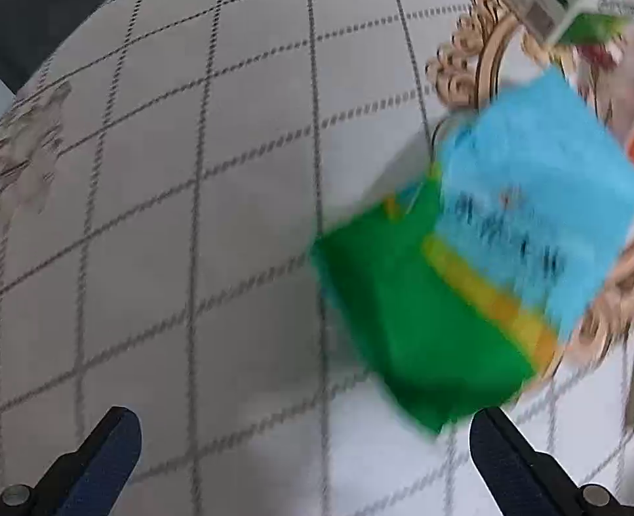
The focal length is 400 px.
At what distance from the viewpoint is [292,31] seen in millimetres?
208

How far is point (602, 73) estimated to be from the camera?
8.78 inches

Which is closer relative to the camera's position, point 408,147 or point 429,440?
point 429,440

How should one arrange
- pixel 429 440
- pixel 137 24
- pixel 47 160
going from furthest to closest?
pixel 137 24, pixel 47 160, pixel 429 440

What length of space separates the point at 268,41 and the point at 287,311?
0.152 m

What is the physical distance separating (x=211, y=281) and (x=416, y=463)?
0.381 feet

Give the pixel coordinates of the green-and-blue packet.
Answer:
[471,267]

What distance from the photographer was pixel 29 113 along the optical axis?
18.7cm

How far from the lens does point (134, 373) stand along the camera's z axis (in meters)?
0.154

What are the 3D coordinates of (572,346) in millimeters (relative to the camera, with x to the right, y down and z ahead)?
(127, 41, 167)

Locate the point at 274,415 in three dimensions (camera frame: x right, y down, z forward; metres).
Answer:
(-0.017, 0.063, 0.153)

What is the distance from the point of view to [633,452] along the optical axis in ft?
0.501

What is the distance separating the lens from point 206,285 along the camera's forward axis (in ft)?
0.545

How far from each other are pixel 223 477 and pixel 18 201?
174mm

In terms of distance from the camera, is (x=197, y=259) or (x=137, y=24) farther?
(x=137, y=24)

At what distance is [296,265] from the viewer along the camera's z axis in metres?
0.170

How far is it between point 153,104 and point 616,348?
0.277 meters

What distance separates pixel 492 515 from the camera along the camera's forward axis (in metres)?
0.144
